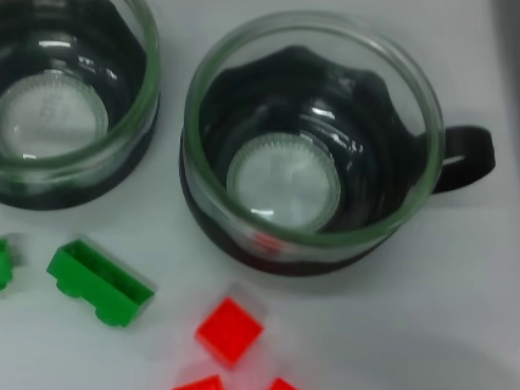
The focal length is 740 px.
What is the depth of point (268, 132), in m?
0.262
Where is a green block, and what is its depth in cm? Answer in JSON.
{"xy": [84, 273], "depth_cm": 22.8}
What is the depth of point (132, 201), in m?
0.252
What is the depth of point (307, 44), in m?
0.235
